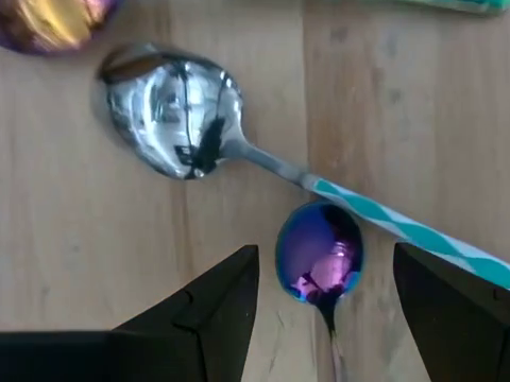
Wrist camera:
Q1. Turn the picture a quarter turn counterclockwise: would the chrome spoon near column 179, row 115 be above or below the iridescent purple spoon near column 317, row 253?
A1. Below

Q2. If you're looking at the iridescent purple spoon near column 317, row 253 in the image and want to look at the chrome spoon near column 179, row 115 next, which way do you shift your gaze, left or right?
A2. Left

